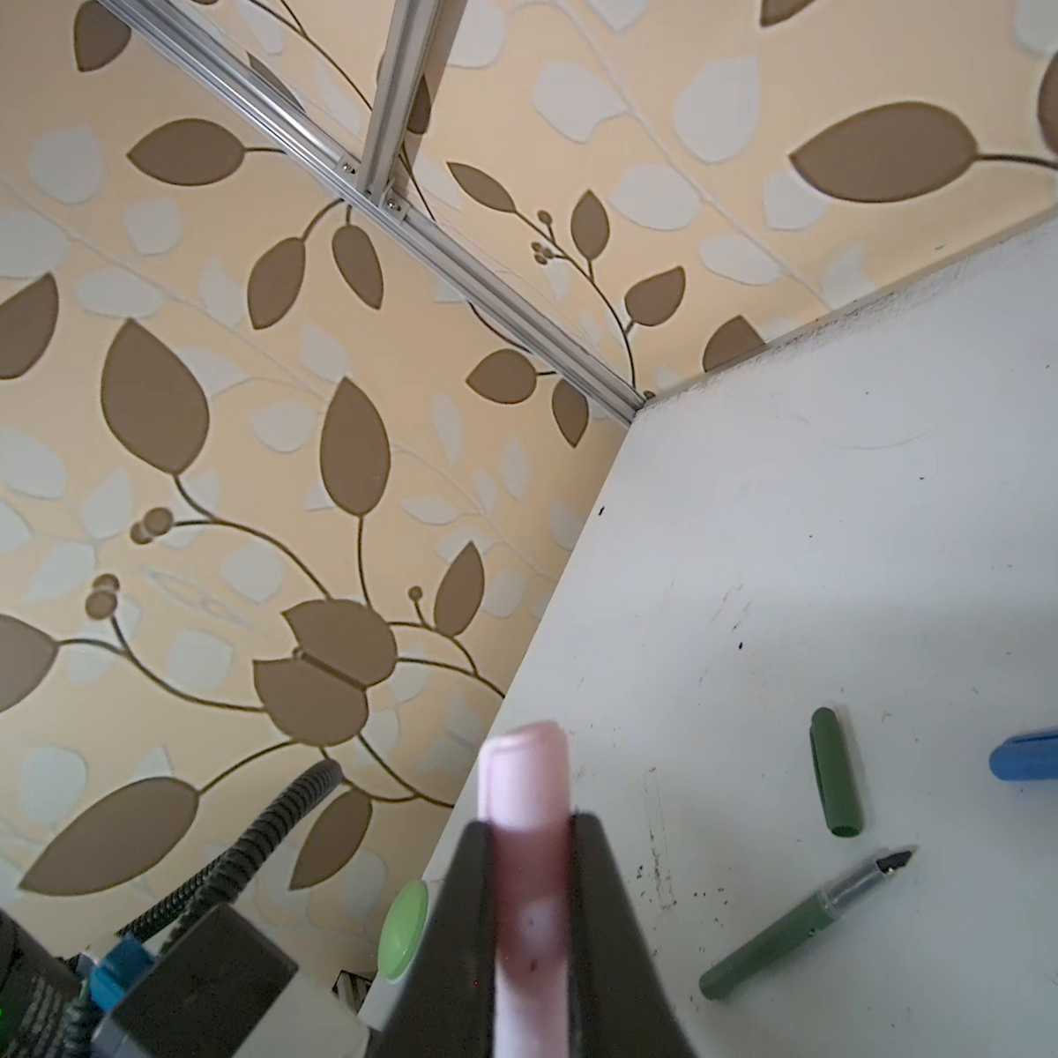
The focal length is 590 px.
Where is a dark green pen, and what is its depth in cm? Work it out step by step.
Location: (839, 894)
Edges: (703, 995), (902, 849)
Size in pixels = √((902 − 703)² + (995 − 849)²) = 247 px
Actual size ≈ 11.8 cm
Depth = focal length × actual size ÷ size in pixels = 590 × 11.8 ÷ 247 = 28.2 cm
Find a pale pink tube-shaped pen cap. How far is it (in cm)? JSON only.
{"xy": [522, 758], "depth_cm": 9.4}
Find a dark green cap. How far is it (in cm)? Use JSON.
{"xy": [834, 773], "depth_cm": 29.0}
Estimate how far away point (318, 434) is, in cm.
69.0
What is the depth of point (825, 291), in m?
0.535
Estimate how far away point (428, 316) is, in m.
0.756
